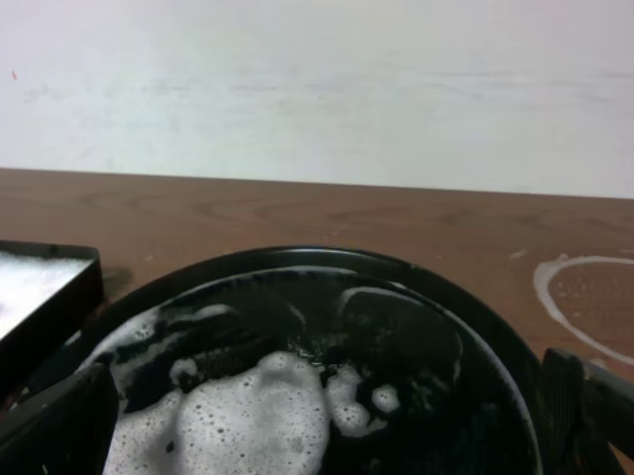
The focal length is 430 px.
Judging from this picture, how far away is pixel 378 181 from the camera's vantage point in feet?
2.013

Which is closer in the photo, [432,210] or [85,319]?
[85,319]

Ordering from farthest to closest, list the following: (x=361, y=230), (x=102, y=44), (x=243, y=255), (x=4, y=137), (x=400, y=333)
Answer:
(x=4, y=137) > (x=102, y=44) > (x=361, y=230) > (x=243, y=255) > (x=400, y=333)

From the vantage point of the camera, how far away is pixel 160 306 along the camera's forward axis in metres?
0.390

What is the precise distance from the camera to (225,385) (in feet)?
1.052

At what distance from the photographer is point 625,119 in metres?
0.501

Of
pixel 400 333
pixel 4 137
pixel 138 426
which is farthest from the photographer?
pixel 4 137

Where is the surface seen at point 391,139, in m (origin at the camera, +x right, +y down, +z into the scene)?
(0.101, -0.133, 0.580)

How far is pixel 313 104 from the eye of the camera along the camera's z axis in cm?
58.5

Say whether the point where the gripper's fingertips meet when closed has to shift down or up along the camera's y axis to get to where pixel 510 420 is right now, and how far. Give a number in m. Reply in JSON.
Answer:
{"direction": "down", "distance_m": 0.083}

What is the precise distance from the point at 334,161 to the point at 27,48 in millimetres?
513

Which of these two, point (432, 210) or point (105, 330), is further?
point (432, 210)

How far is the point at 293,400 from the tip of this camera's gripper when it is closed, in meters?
0.227

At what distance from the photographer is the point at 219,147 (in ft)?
2.128

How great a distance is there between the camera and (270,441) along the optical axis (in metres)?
0.280

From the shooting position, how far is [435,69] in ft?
1.732

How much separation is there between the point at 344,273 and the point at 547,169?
0.323 m

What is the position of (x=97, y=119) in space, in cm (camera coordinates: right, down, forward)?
(-35.3, -19.0, 68.2)

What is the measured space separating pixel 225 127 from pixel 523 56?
404mm

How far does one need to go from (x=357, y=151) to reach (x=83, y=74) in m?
0.437

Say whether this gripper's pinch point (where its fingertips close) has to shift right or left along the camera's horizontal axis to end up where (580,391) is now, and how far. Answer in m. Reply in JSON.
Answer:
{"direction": "right", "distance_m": 0.050}

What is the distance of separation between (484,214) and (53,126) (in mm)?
694

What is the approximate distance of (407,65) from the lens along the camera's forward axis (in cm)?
53.4

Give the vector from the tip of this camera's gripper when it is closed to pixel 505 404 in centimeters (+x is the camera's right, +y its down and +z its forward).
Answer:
(12.7, 7.7, 19.1)

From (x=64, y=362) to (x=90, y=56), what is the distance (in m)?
0.497

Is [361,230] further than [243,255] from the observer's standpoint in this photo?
Yes

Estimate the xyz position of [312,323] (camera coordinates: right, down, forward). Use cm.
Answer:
(-0.4, 7.5, 37.1)
